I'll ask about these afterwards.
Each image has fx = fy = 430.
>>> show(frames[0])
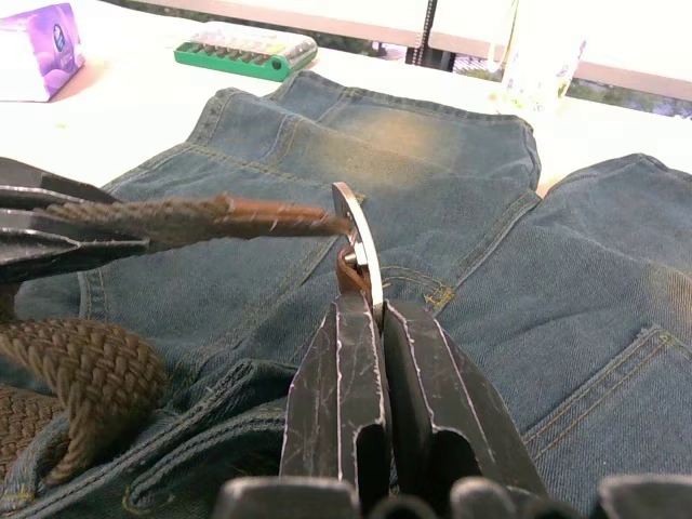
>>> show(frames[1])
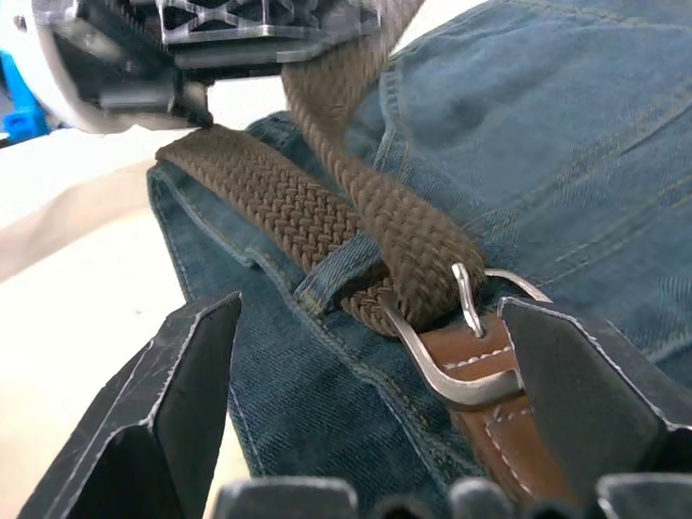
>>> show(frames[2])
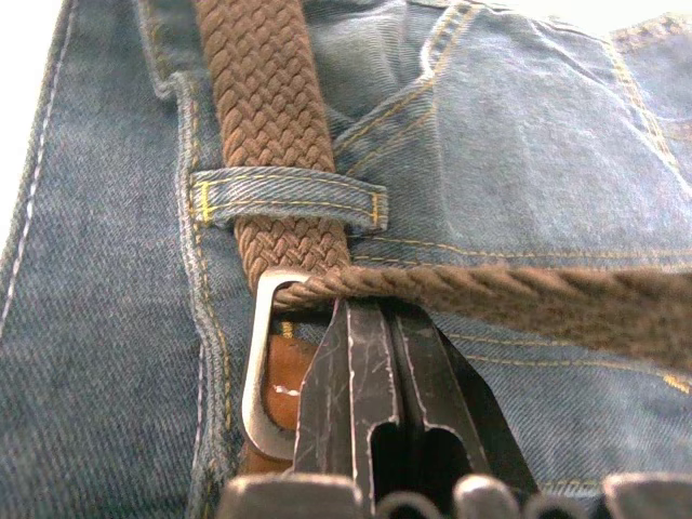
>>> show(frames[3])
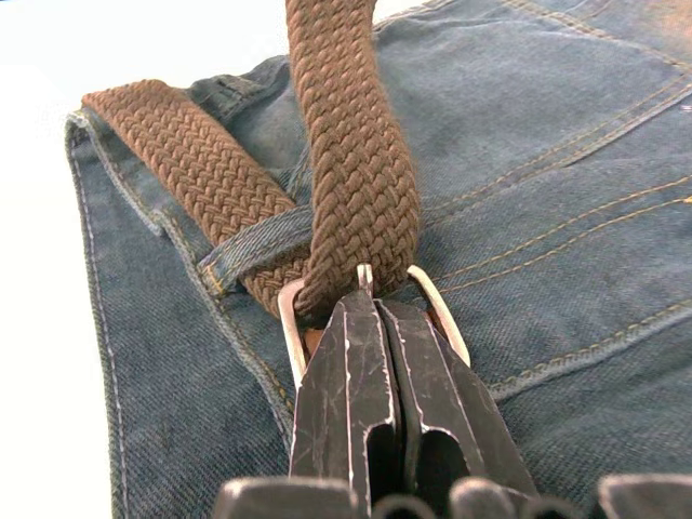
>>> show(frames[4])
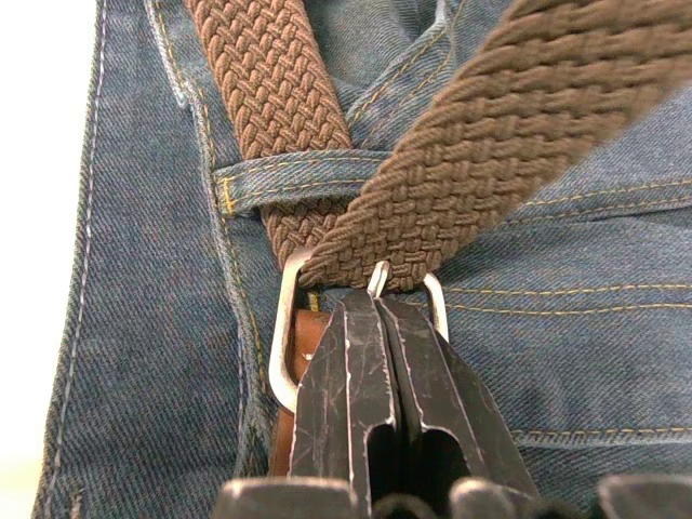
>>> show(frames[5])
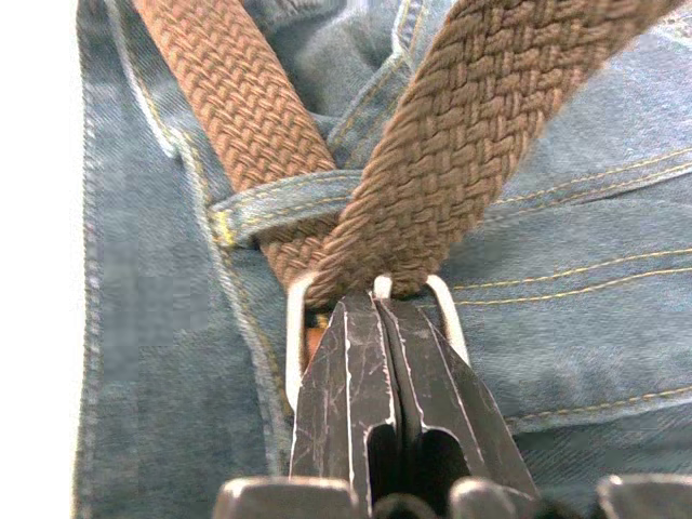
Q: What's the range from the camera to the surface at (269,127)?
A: Looks like 0.120 m.
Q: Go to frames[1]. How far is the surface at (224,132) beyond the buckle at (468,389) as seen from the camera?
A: About 0.091 m.
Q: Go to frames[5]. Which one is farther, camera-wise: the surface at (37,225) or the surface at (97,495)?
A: The surface at (37,225) is the farther one.
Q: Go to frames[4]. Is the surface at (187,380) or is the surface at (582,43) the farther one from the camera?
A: The surface at (187,380), it's more distant.
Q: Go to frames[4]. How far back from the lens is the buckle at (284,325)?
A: Approximately 0.096 m.
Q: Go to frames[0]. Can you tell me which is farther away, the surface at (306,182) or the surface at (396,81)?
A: the surface at (396,81)
